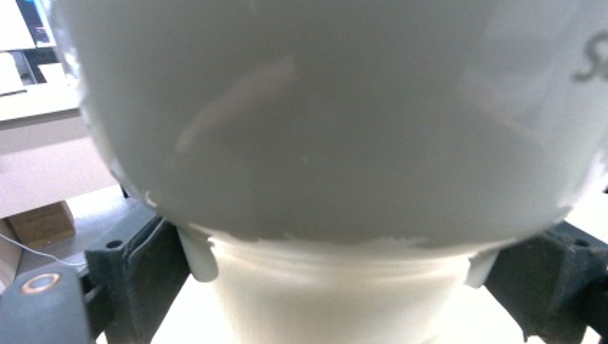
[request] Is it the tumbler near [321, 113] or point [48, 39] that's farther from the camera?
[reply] point [48, 39]
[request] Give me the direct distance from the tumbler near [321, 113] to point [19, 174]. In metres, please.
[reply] 1.570 m
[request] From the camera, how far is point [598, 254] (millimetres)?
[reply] 63 mm
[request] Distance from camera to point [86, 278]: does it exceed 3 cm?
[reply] yep
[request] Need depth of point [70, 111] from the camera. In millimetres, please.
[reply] 1184 mm
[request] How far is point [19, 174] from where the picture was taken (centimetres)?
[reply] 117.7 cm
